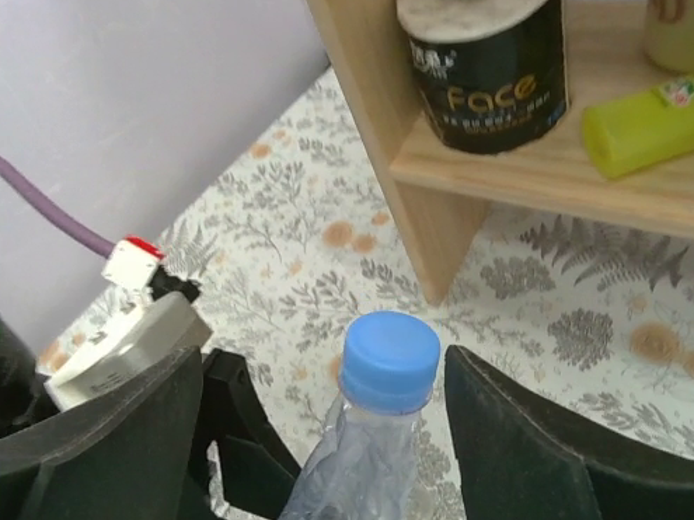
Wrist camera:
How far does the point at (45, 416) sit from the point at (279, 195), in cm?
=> 53 cm
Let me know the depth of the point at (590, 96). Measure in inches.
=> 15 in
